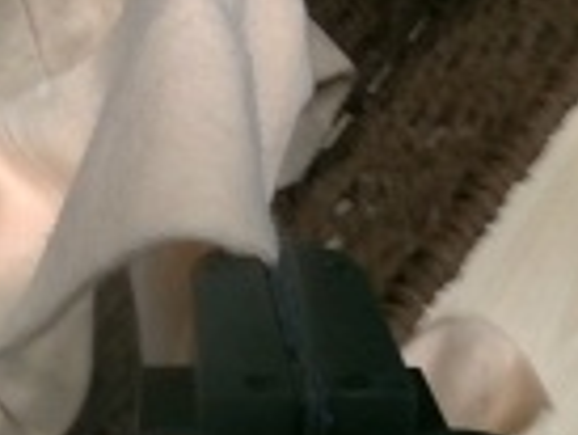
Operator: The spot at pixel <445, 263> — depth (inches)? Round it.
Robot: 7
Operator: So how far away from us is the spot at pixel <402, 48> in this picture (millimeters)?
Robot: 319
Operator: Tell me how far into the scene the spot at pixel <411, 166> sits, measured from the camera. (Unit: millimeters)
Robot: 232
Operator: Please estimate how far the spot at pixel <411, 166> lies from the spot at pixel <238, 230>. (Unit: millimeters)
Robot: 118
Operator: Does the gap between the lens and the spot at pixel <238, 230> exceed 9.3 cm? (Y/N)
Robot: Y
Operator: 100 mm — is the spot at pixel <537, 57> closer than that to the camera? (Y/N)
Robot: N
